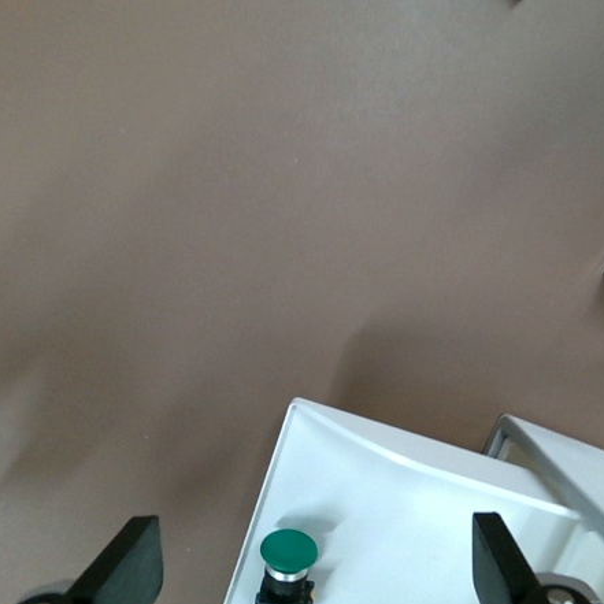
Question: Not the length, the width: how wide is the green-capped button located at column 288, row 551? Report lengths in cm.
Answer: 3.3

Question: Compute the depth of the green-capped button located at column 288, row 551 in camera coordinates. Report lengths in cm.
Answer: 34.7

